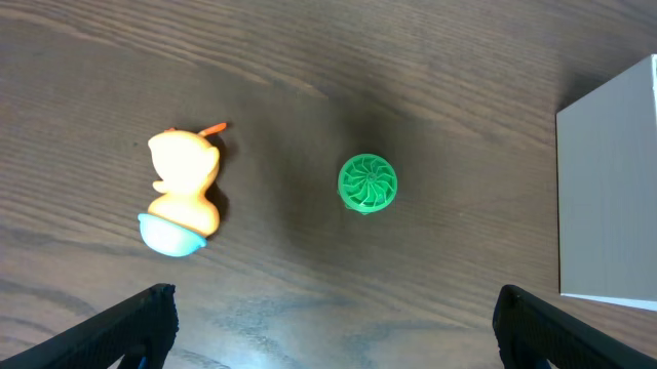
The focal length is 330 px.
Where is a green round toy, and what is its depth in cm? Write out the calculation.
Pixel: (368, 177)
Edge pixels: (367, 154), (367, 213)
Span in the image = 213 - 154 = 59 px
True span ≈ 5.2 cm
Distance = focal length · true span / span in the image = 330 · 5.2 / 59 = 29.1 cm
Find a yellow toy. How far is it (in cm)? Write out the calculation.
Pixel: (179, 221)
Edge pixels: (176, 256), (184, 131)
Span in the image = √((184 - 176)² + (256 - 131)²) = 125 px
True span ≈ 10.0 cm
Distance = focal length · true span / span in the image = 330 · 10.0 / 125 = 26.4 cm
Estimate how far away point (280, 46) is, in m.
0.344
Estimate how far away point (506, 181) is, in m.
0.327
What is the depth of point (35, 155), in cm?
29.6
